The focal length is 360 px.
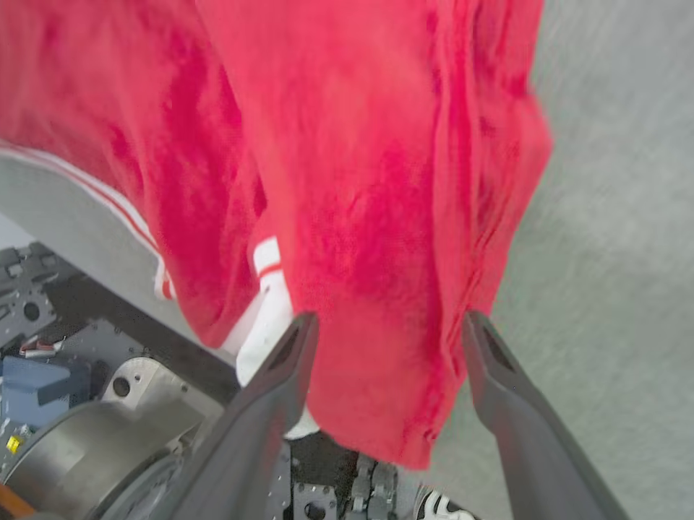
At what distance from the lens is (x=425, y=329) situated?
0.523 ft

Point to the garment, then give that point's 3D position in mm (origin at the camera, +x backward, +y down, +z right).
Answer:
(351, 145), at (-151, -48, 2)

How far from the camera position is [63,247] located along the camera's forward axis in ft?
0.726

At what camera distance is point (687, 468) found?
0.151 metres

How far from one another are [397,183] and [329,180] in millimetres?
29

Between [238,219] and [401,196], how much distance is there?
0.250 feet

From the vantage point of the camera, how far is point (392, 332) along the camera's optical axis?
16.2 centimetres

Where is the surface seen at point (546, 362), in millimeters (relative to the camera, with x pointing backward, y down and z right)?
(-162, 49, 94)

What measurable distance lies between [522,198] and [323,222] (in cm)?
8.6

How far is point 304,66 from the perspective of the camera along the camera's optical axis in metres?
0.150

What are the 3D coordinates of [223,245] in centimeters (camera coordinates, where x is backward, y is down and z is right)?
(-17.4, -0.7, -5.8)

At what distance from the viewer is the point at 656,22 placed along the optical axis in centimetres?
13.8

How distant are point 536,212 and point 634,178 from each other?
1.72 inches

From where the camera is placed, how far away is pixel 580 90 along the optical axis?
0.146 metres

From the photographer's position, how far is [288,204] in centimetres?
15.4
